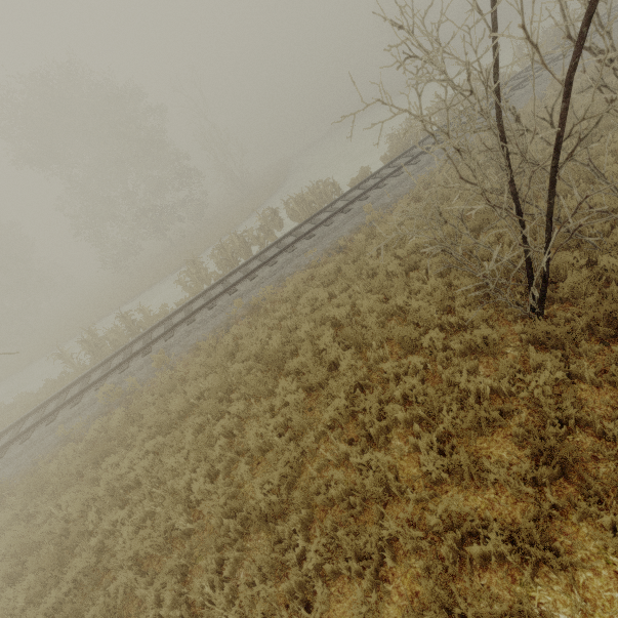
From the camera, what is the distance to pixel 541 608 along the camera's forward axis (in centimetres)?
339

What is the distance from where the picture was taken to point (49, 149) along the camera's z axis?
2524cm

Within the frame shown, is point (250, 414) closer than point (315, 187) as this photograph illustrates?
Yes

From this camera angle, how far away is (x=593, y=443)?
4.22m

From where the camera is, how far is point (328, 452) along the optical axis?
5.43 metres

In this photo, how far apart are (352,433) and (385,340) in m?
2.25

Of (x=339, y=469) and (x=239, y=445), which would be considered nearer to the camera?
(x=339, y=469)

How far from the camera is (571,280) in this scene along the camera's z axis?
5.84 m

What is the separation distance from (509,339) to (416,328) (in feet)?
5.60

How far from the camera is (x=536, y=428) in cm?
433

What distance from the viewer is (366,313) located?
27.7 feet

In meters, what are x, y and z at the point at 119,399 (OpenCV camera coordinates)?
(-6.35, 3.00, 10.94)

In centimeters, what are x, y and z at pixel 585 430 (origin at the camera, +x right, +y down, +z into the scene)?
(359, 158, 436)

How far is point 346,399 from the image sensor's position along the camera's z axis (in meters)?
6.31

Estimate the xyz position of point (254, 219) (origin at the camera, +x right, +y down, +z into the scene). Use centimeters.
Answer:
(-454, -746, 2704)

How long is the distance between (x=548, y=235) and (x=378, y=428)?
3.87 metres

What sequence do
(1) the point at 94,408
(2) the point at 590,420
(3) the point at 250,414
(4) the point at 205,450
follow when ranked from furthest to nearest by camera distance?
(1) the point at 94,408
(3) the point at 250,414
(4) the point at 205,450
(2) the point at 590,420

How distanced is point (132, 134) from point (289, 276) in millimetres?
22665

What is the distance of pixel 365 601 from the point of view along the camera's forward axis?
3.97 metres

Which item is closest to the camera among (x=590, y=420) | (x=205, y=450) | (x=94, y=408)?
(x=590, y=420)

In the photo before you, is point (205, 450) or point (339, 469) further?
point (205, 450)
